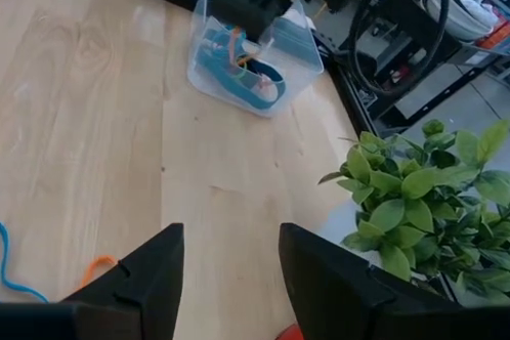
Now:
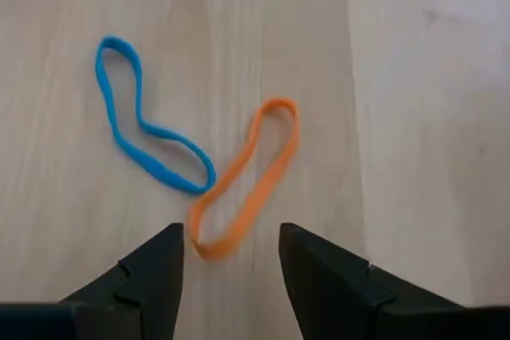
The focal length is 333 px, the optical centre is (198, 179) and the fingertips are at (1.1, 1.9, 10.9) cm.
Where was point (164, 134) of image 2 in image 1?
[21, 288]
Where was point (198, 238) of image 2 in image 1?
out of view
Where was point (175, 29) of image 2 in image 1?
[37, 206]
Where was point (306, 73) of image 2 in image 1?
[128, 233]
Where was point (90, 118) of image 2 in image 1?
out of view
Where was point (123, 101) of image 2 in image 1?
out of view
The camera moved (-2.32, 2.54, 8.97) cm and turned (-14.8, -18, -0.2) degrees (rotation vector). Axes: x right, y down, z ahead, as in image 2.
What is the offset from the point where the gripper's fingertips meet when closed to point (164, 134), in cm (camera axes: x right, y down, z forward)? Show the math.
In image 1: (21, 288)
Lens distortion: small
Corrected for the turn = (21, 288) rotated by (14.8, 18, 0.2) degrees = (144, 191)
Parallax in y = 191 − 134 = 57 px
Pixels from centre = 191 − 179 = 12 px
Depth = (focal length × move down − pixels from centre × move ahead) ÷ parallax = (333 × 2.54 − 12 × 8.97) ÷ 57 = (845.82 − 107.64) ÷ 57 = 738.18 ÷ 57 = 13.0 cm
Right of the camera = (x − centre x) × depth ÷ focal length = (164 − 198) × 13.0 ÷ 333 = -1.3 cm
Down from the camera = (y − centre y) × depth ÷ focal length = (134 − 179) × 13.0 ÷ 333 = -1.8 cm
Offset = (right, down, depth) − fingertips = (-1.3, -1.8, 13.0) − (1.1, 1.9, 10.9) = (-2.4, -3.7, 2.1) cm
If I closed now, would that point be between the fingertips? no
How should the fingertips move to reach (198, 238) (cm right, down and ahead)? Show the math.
In image 1: out of view, so can't triangulate
Depth ≈ 11.9 cm
Right of the camera = (x − centre x) × depth ÷ focal length = (198 − 198) × 11.9 ÷ 333 = 0.0 cm
Down from the camera = (y − centre y) × depth ÷ focal length = (238 − 179) × 11.9 ÷ 333 = 2.1 cm
Offset = (right, down, depth) − fingertips = (0.0, 2.1, 11.9) − (1.1, 1.9, 10.9) = (-1.1, 0.2, 1.0) cm
If I closed now, would that point be between the fingertips? maybe
